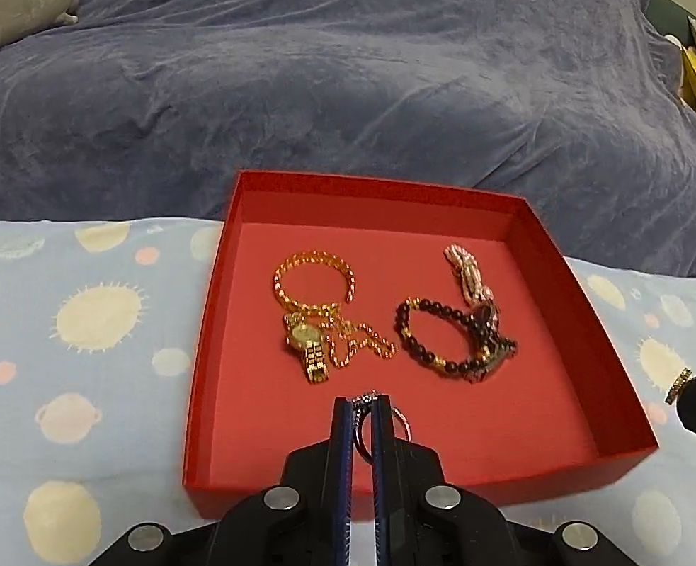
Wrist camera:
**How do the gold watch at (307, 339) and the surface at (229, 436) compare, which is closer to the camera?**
the surface at (229, 436)

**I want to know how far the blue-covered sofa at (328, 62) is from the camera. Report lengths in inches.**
27.8 inches

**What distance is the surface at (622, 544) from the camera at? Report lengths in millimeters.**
190 millimeters

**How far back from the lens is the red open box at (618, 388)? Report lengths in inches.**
8.9 inches

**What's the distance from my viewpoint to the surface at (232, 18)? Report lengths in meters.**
0.865 meters

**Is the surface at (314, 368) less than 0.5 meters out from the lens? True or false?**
true

